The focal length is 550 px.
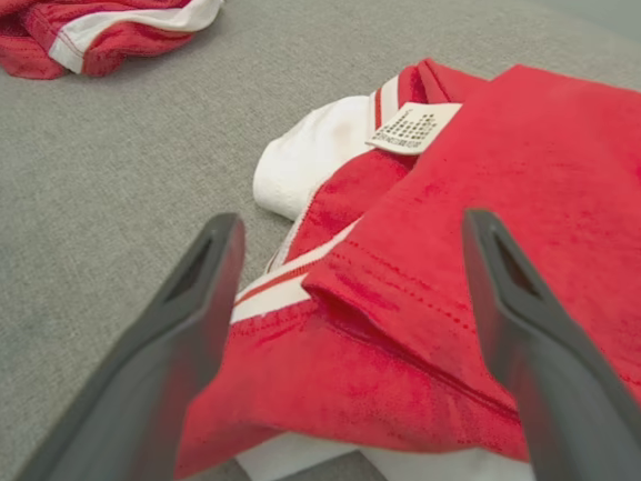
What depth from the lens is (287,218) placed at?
0.229 meters

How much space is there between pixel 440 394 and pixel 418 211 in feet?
0.170

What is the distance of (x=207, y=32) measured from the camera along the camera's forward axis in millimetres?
346

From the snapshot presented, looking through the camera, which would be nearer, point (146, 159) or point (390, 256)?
point (390, 256)

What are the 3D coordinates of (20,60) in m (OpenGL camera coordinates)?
(-0.179, 0.107, -0.319)

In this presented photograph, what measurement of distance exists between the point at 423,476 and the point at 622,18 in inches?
26.34

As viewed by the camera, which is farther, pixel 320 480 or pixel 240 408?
pixel 320 480

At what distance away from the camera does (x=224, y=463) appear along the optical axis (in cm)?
16.9

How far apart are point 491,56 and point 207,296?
0.292 metres

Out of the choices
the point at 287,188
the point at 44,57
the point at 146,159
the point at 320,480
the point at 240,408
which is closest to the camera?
the point at 240,408

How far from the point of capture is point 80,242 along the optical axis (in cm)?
23.1

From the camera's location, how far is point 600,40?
354 mm

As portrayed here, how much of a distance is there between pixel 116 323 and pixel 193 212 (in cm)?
5.6

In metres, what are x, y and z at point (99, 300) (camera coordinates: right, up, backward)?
(-0.083, -0.022, -0.211)

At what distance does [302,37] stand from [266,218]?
0.163m

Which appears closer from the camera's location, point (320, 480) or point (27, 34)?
point (320, 480)

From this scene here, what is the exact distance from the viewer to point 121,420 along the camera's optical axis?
71 mm

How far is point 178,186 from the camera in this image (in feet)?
0.812

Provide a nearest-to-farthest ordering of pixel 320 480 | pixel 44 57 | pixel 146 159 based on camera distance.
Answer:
pixel 320 480, pixel 146 159, pixel 44 57

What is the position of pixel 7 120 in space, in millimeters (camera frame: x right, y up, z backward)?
(-167, 64, -289)

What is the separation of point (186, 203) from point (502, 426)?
6.29 inches

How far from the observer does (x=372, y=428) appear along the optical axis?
0.438ft

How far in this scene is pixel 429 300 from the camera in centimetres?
13.9
